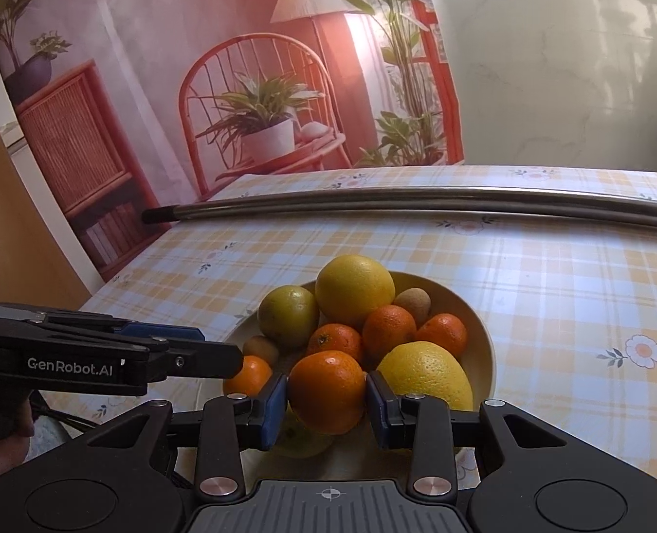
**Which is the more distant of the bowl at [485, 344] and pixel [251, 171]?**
Pixel [251, 171]

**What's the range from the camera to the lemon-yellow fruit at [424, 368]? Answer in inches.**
6.5 in

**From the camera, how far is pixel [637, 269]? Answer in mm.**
233 mm

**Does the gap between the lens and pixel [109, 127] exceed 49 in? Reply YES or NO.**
NO

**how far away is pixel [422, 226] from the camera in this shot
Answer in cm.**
38.6 cm

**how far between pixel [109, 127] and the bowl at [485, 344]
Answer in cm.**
80.9 cm

